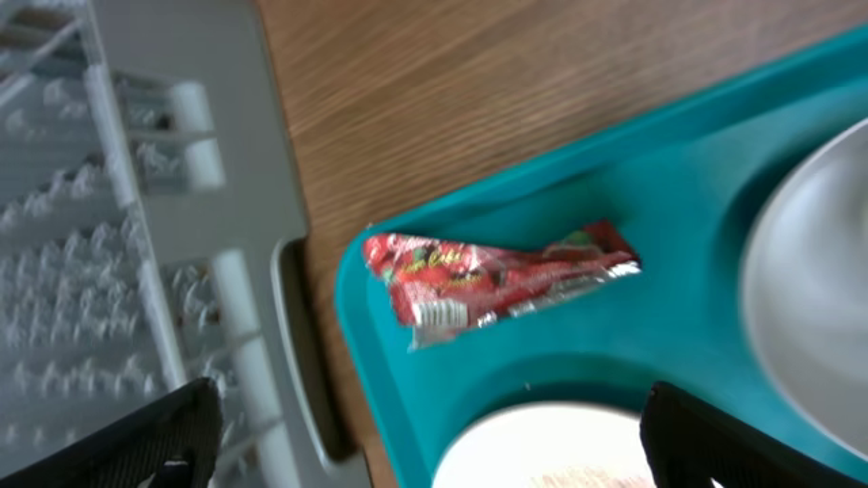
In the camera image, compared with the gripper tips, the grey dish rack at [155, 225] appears higher.
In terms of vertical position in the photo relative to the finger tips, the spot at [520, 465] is further down.
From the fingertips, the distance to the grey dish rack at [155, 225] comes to 18 cm.
